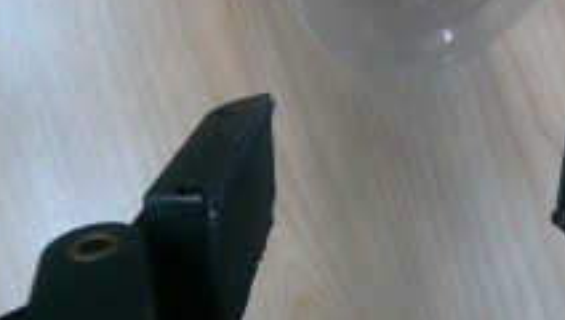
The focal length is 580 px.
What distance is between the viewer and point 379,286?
0.825 ft

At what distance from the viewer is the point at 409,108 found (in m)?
0.254

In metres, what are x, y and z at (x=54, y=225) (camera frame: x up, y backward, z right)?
(-0.025, -0.246, -0.089)

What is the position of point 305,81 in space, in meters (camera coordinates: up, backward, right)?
(0.034, -0.252, 0.010)

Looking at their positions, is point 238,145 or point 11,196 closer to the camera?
point 238,145

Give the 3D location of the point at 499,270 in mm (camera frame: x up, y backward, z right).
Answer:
(-50, -254, 98)

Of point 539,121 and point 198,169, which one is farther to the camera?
point 539,121

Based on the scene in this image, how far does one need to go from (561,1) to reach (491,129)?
0.073m

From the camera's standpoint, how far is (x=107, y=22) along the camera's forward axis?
249mm

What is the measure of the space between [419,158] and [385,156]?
0.016 meters

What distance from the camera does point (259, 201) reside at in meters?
0.093

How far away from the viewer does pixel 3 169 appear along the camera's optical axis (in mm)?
246

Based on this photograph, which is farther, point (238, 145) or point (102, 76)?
point (102, 76)

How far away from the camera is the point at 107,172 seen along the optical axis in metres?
0.248

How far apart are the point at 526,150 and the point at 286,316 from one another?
0.426ft

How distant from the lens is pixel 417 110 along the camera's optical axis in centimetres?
25.4

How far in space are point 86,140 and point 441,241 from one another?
155 mm

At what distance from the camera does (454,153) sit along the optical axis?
25.4 cm

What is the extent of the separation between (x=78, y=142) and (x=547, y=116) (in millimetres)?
206

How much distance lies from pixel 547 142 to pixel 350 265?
10.8 cm

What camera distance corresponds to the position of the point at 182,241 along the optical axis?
0.073m
